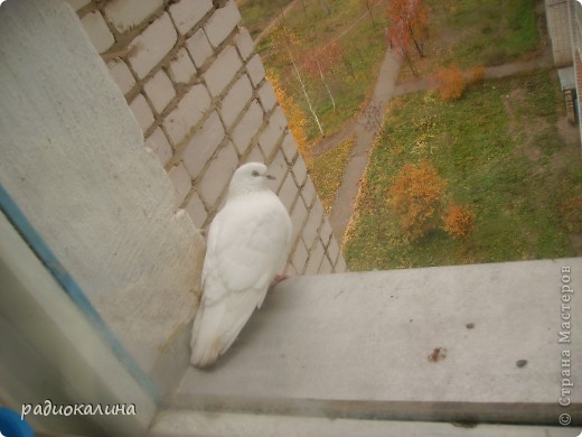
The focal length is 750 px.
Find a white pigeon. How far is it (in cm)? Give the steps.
Pixel: (240, 261)
Edges: (208, 364), (264, 165)
Size in the image = sqrt((264 - 208)^2 + (364 - 165)^2) = 207 px
Real size: about 28.0 cm
Depth = focal length * real size / size in the image = 750 * 28.0 / 207 = 101.4 cm
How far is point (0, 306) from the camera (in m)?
0.84
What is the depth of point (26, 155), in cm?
82.1
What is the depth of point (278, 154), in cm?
143.7
